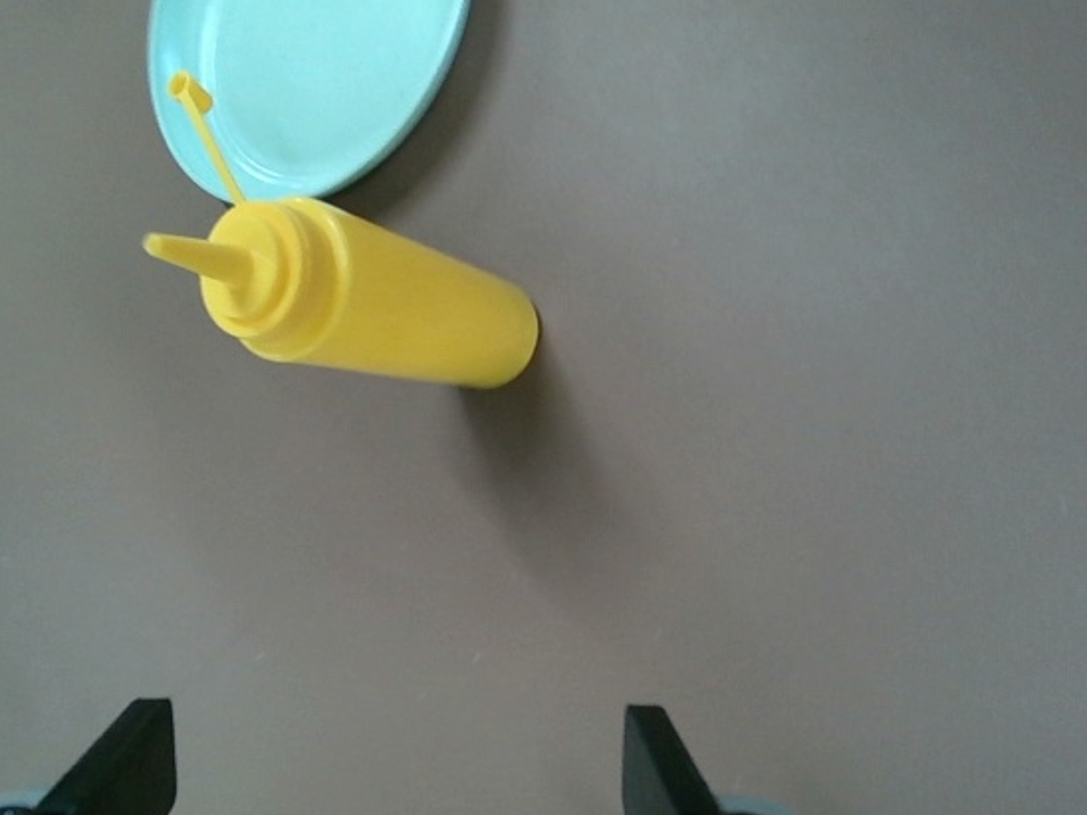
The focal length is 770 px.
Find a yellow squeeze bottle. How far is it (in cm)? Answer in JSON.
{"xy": [373, 310], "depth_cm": 22.5}
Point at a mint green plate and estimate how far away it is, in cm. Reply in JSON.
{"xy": [314, 62], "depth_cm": 38.5}
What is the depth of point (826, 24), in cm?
27.6
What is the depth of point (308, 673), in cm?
38.6
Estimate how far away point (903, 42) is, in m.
0.264
